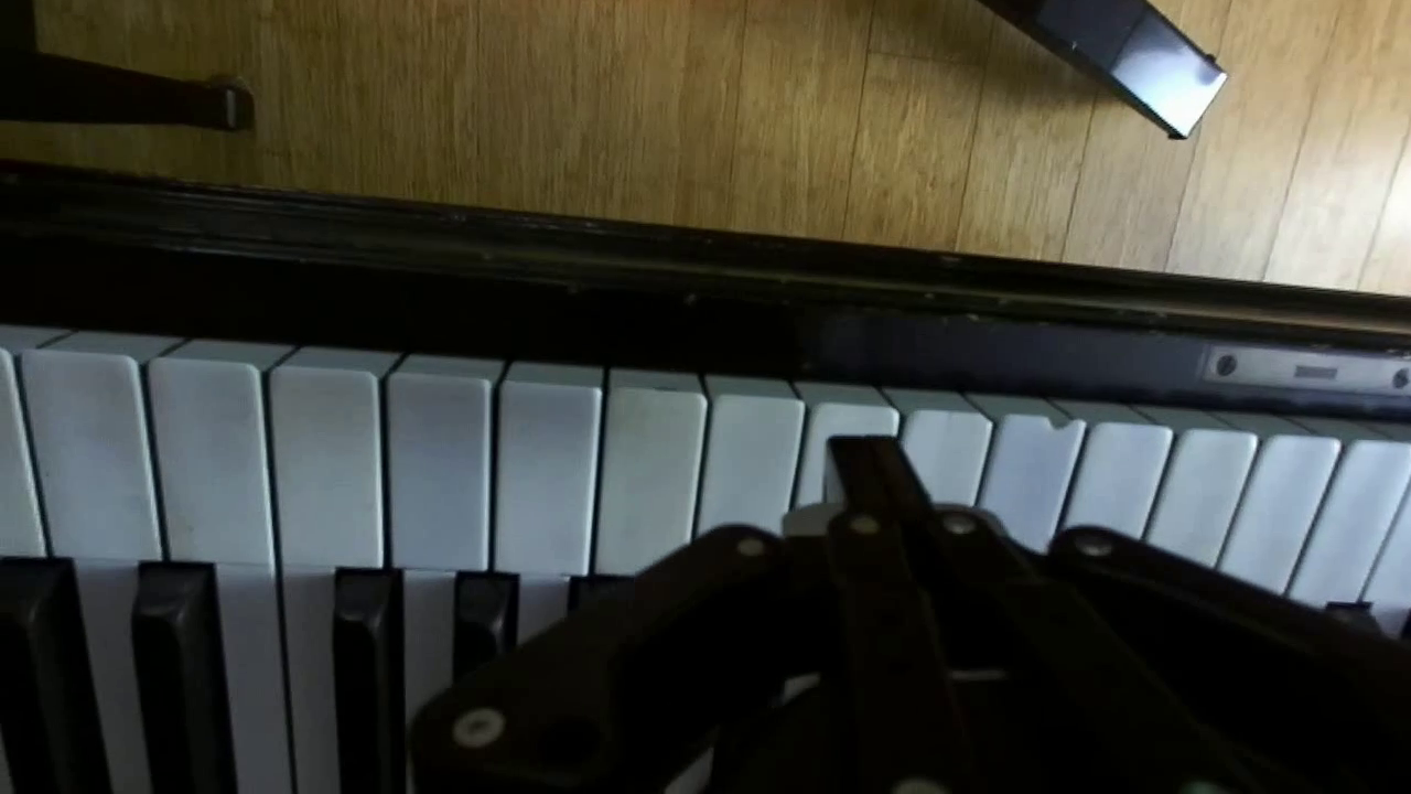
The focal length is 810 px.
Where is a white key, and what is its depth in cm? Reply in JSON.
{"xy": [654, 431], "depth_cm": 18.1}
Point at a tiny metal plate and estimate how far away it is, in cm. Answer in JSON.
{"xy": [1237, 365], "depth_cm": 21.6}
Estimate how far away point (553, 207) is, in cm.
85.2
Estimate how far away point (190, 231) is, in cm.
17.8
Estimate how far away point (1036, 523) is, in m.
0.201
